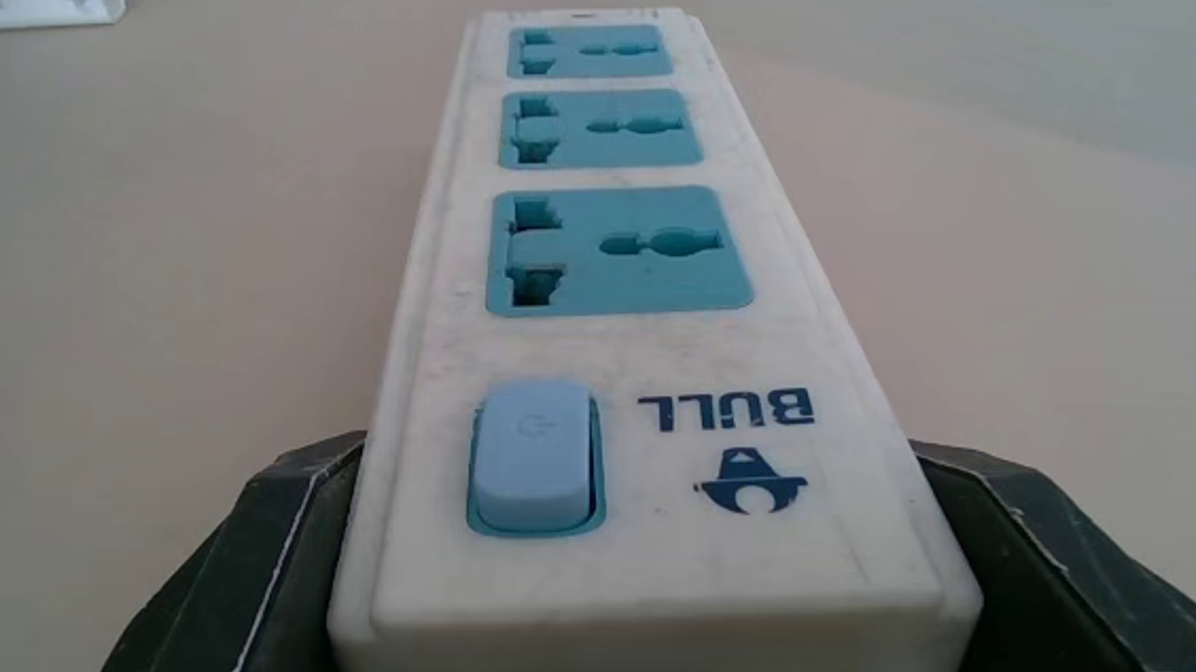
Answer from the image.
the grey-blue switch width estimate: 1.1 cm.
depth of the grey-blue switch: 7.4 cm.
